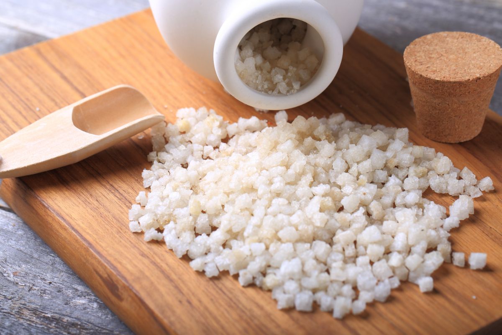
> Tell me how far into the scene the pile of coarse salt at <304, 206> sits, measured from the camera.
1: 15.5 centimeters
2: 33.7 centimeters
2
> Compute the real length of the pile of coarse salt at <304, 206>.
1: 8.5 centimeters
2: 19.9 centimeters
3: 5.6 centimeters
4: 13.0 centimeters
4
